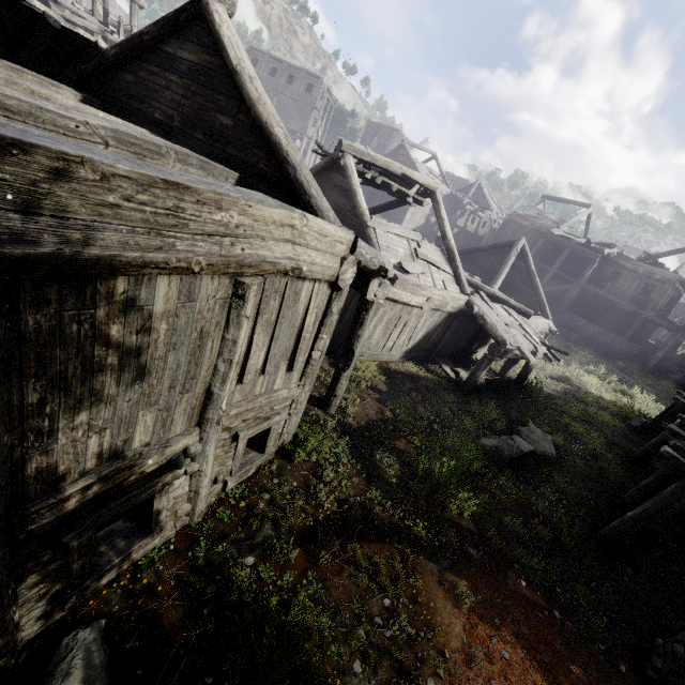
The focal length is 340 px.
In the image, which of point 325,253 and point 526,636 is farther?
point 526,636

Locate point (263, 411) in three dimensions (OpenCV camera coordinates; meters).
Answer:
(-1.39, 1.22, 6.04)

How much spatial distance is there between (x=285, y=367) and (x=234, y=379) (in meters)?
1.37

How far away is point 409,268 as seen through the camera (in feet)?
38.3

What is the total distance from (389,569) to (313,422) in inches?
145

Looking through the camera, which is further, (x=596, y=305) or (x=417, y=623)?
(x=596, y=305)

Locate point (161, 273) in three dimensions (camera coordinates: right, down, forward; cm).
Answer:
(-157, -60, 297)

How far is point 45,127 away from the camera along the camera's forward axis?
3.61 meters

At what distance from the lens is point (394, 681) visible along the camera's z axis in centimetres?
484

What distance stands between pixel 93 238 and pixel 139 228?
1.17 ft

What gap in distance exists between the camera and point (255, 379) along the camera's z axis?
5270 mm

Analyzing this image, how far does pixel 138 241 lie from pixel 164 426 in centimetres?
235

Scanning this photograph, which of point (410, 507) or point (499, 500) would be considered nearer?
point (410, 507)

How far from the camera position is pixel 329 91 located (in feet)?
131

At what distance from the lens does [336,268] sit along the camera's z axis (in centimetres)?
543

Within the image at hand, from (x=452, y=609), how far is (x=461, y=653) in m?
0.62

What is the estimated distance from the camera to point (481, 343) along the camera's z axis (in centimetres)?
1695

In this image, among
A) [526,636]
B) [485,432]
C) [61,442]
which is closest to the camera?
[61,442]

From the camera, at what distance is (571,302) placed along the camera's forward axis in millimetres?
28062

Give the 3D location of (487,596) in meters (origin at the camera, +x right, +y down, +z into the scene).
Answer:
(2.77, 4.85, 6.53)

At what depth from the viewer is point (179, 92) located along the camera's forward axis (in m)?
6.74

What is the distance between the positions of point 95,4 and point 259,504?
2536 centimetres

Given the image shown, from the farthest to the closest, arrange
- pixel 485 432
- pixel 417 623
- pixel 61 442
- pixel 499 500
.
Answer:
pixel 485 432 → pixel 499 500 → pixel 417 623 → pixel 61 442
